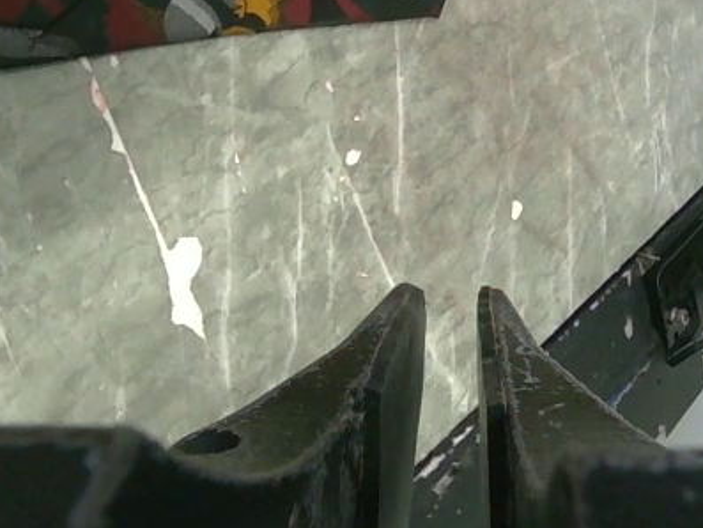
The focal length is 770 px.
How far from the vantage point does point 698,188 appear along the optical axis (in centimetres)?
50.5

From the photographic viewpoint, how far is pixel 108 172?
9.53 inches

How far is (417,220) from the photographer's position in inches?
12.90

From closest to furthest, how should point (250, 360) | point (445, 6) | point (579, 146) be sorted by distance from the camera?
point (250, 360) → point (445, 6) → point (579, 146)

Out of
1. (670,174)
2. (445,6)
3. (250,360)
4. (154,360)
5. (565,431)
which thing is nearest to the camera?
(565,431)

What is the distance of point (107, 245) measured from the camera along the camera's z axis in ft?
0.800

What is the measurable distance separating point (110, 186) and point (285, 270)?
0.069 meters

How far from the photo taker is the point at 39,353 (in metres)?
0.234

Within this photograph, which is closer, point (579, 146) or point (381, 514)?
point (381, 514)

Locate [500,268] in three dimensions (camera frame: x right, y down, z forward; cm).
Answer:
(7.2, 0.2, 36.5)

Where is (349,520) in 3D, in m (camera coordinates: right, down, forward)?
(0.000, 0.024, 0.075)

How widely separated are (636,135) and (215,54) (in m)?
0.286

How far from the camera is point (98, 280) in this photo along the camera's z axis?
24.3 cm

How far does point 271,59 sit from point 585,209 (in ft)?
0.695

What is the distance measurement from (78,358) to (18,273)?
31 mm

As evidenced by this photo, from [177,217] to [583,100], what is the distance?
247mm

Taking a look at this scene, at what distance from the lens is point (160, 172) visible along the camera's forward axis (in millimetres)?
253

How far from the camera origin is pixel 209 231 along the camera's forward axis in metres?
0.265

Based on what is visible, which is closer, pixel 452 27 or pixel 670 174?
pixel 452 27

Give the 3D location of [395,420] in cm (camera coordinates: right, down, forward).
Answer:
(0.7, 2.2, 11.0)

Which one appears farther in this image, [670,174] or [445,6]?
[670,174]

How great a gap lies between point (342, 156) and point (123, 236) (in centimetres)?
9.0

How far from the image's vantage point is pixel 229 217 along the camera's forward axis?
0.269m
